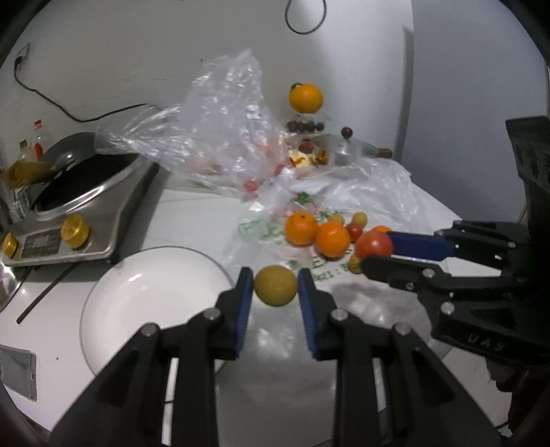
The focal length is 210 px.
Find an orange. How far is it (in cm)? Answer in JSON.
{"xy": [300, 227], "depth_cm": 25.9}
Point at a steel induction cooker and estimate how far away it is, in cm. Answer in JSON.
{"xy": [100, 193], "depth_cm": 24.2}
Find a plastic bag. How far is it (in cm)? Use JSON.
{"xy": [222, 138], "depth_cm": 33.4}
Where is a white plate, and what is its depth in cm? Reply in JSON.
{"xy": [165, 286], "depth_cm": 20.9}
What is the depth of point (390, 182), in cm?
30.8
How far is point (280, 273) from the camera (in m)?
0.118
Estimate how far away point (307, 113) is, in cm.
54.5
